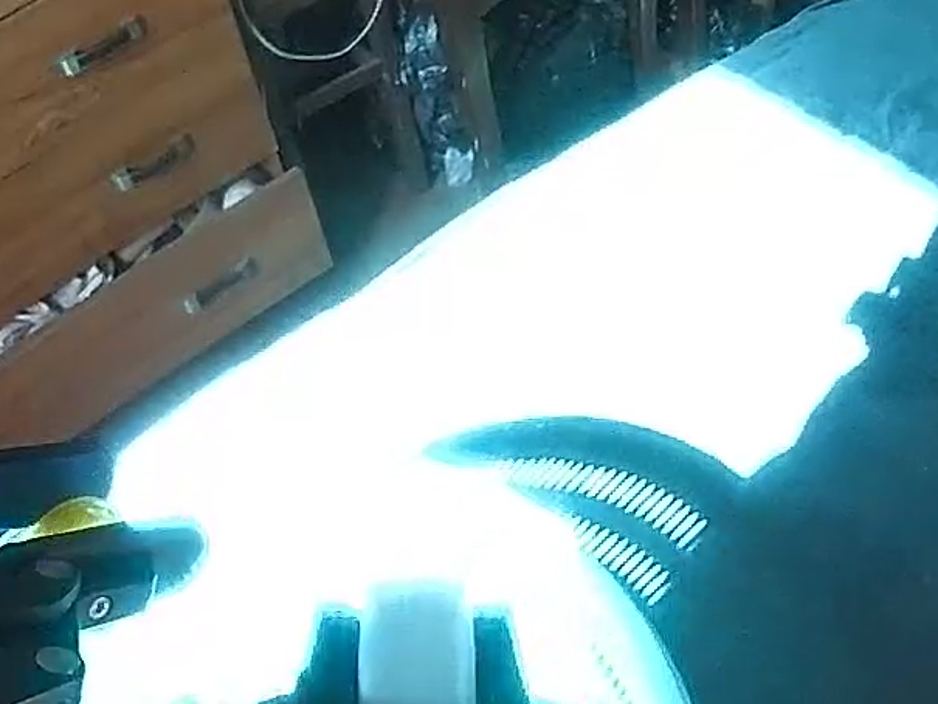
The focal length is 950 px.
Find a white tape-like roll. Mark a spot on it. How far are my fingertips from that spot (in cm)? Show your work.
Where the fingertips would meet: pixel (416, 641), depth ≈ 12.9 cm
White tape-like roll: pixel (416, 628), depth ≈ 10.9 cm
Forward = object depth − fingertip depth = 10.9 − 12.9 = -2.0 cm
Right of the fingertips ≈ 0.0 cm
Down from the fingertips ≈ -0.7 cm
Distance = √(forward² + right² + down²) = √((-2.0)² + 0.0² + (-0.7)²) = 2.1 cm
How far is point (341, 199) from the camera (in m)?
1.51
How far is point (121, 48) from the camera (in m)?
1.07
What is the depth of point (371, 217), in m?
1.52
